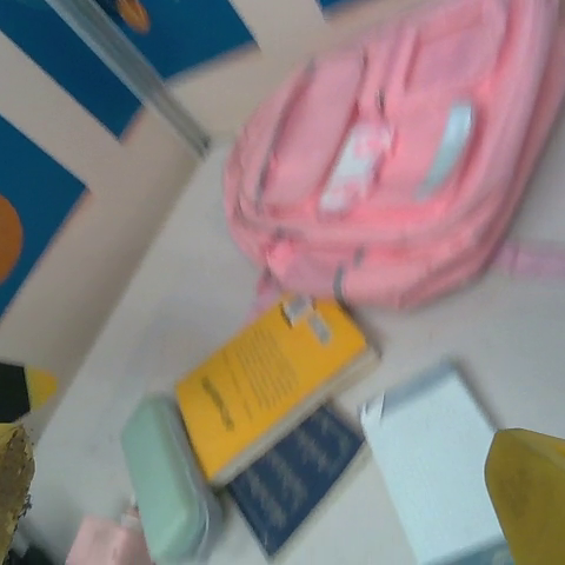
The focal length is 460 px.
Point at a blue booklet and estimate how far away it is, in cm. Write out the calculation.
Position in the image: (284, 485)
Opposite edges: (248, 523), (343, 418)
Size in pixels = √((343 - 248)² + (523 - 418)²) = 142 px
Actual size ≈ 12.7 cm
Depth = focal length × actual size / size in pixels = 460 × 12.7 / 142 = 41.1 cm
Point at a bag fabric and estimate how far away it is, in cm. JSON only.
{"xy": [376, 177], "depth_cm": 47.6}
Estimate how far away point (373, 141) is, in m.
0.497
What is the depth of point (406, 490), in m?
0.345
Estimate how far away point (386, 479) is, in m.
0.359
